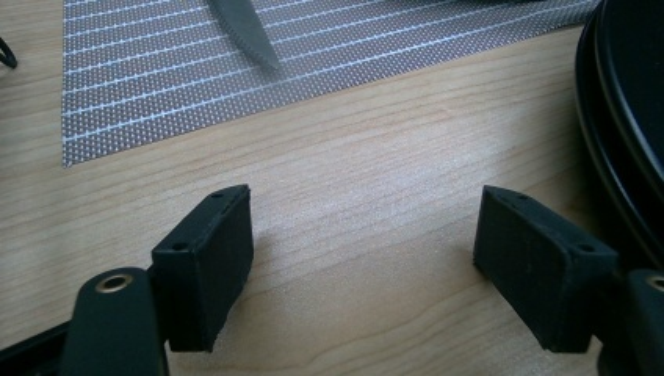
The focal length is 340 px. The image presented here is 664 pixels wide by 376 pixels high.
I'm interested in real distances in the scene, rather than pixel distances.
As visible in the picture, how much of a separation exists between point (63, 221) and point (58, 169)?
0.071 feet

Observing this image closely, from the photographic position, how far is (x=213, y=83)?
13.8 centimetres

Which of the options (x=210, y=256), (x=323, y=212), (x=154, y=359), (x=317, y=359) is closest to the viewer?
(x=154, y=359)

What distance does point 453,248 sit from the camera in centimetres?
10.5

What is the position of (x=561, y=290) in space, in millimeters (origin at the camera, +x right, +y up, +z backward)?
(43, -19, -63)

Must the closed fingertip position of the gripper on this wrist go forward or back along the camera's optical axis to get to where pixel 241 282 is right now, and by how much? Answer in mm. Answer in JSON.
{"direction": "back", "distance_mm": 24}

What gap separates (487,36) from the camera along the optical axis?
0.508 ft

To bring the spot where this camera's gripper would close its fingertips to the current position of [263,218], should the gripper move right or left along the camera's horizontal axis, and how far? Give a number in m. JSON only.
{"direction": "left", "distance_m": 0.033}

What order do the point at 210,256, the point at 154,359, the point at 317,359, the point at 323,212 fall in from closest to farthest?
the point at 154,359, the point at 210,256, the point at 317,359, the point at 323,212

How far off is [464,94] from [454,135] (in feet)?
0.073

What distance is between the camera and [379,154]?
0.122 m

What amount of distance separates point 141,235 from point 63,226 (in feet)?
0.086

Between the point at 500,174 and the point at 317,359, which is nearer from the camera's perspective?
the point at 317,359

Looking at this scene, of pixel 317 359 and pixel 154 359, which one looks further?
pixel 317 359

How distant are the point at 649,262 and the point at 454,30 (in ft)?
0.387

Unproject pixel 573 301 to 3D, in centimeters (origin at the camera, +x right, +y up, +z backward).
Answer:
(4.5, -2.1, -6.3)

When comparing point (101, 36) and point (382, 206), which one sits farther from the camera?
point (101, 36)

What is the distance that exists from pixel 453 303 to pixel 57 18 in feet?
0.689

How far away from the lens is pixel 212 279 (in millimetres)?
68

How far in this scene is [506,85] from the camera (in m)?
0.140

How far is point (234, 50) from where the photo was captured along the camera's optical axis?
14.9 centimetres

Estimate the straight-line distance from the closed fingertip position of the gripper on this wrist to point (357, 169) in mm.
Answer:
15

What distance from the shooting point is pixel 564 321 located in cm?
6.4

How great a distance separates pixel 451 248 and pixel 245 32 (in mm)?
125

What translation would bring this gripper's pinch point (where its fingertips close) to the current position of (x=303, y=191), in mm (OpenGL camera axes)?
(-20, 6, -2)

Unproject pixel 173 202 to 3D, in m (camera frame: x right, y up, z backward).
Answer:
(-0.053, -0.005, -0.112)

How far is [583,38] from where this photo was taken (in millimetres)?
112
